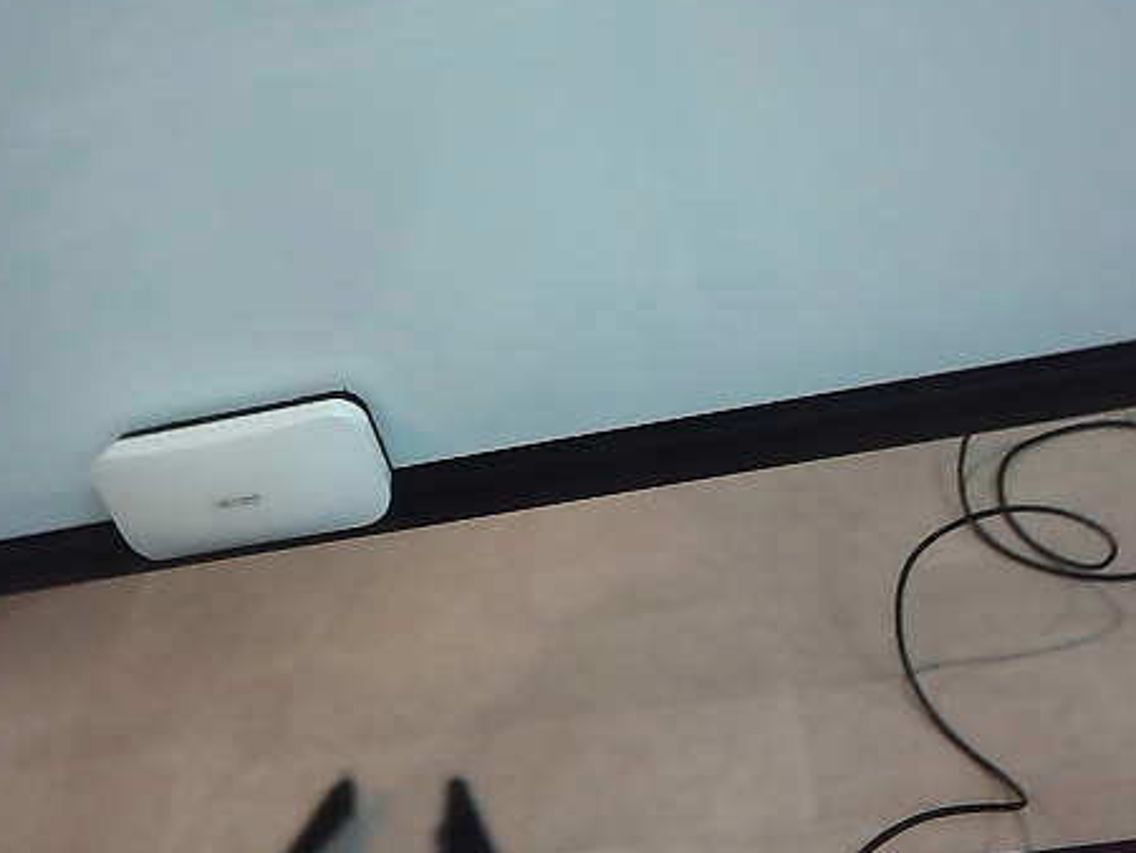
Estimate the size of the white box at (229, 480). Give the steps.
Physical size ≈ 13.3 cm
Endpoints: (104, 502), (385, 454)
Apparent size = sqrt((385 - 104)^2 + (502 - 454)^2) = 285 px
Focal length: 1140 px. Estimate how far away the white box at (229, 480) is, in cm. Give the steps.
Depth = focal length * physical size / apparent size = 1140 * 13.3 / 285 = 53.2 cm
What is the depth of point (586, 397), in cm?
50.0
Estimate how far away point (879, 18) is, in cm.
40.5
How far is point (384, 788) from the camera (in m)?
1.268
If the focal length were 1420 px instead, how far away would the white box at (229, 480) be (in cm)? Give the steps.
Depth = focal length * physical size / apparent size = 1420 * 13.3 / 285 = 66.3 cm
